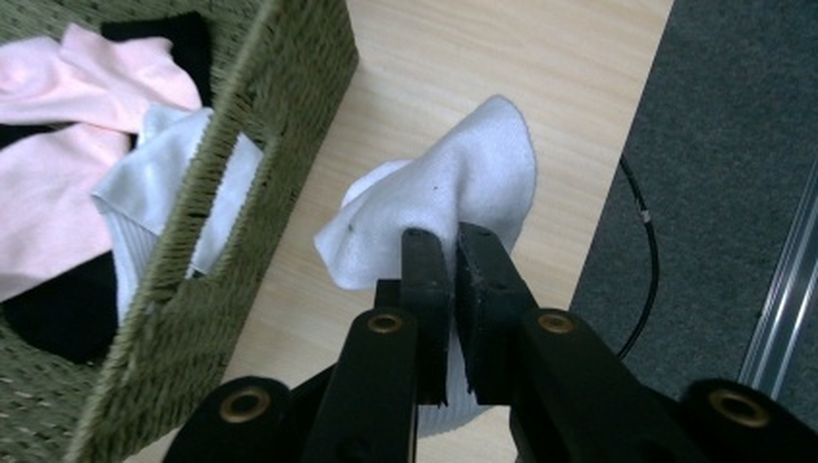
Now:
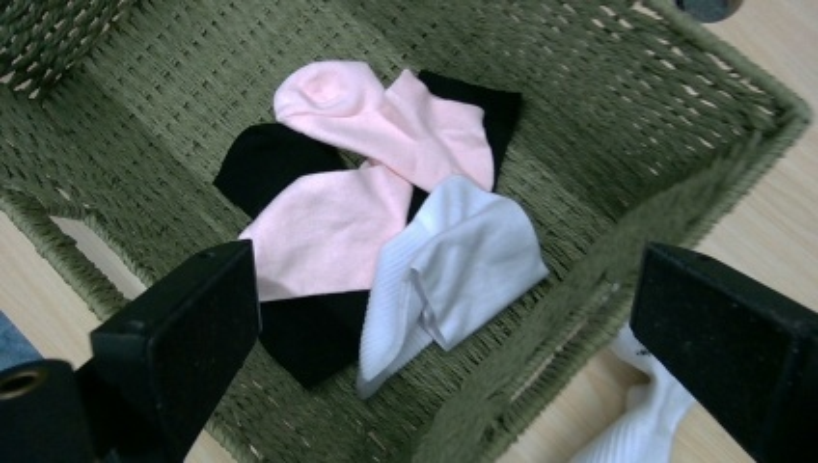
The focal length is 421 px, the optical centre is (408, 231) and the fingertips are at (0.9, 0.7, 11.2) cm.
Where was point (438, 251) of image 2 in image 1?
[125, 173]
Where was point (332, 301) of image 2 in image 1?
[87, 271]
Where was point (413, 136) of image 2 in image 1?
[104, 85]
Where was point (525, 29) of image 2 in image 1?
out of view
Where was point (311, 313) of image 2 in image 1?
[68, 291]
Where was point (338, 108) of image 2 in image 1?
[32, 88]
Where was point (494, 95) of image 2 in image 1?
[177, 23]
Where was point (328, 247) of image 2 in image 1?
[56, 220]
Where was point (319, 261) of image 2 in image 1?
[52, 237]
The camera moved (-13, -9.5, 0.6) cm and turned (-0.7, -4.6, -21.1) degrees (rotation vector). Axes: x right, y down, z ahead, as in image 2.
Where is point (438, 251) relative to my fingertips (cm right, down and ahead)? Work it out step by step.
Same point in image 1: (125, 173)
Lens distortion: small
Corrected for the turn = (125, 173) rotated by (0.7, 4.6, 21.1) degrees = (208, 83)
Shift in x = 208 − 438 = -230 px
Pixels from centre = 208 − 408 = -200 px
Depth = (focal length × move right − pixels from centre × move ahead) ÷ shift = (421 × (-13) − (-200) × 0.6) ÷ (-230) = (-5473 − (-120)) ÷ (-230) = -5353 ÷ (-230) = 23.3 cm
Right of the camera = (x − centre x) × depth ÷ focal length = (438 − 408) × 23.3 ÷ 421 = 1.7 cm
Down from the camera = (y − centre y) × depth ÷ focal length = (251 − 231) × 23.3 ÷ 421 = 1.1 cm
Offset = (right, down, depth) − fingertips = (1.7, 1.1, 23.3) − (0.9, 0.7, 11.2) = (0.8, 0.4, 12.1) cm
Between the fingers? no
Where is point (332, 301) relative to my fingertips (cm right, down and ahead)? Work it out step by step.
Same point in image 1: (87, 271)
Lens distortion: small
Corrected for the turn = (87, 271) rotated by (0.7, 4.6, 21.1) degrees = (144, 158)
Shift in x = 144 − 332 = -188 px
Pixels from centre = 144 − 408 = -264 px
Depth = (focal length × move right − pixels from centre × move ahead) ÷ shift = (421 × (-13) − (-264) × 0.6) ÷ (-188) = (-5473 − (-158.4)) ÷ (-188) = -5314.6 ÷ (-188) = 28.3 cm
Right of the camera = (x − centre x) × depth ÷ focal length = (332 − 408) × 28.3 ÷ 421 = -5.1 cm
Down from the camera = (y − centre y) × depth ÷ focal length = (301 − 231) × 28.3 ÷ 421 = 4.7 cm
Offset = (right, down, depth) − fingertips = (-5.1, 4.7, 28.3) − (0.9, 0.7, 11.2) = (-6.0, 4.0, 17.1) cm
Between the fingers? no
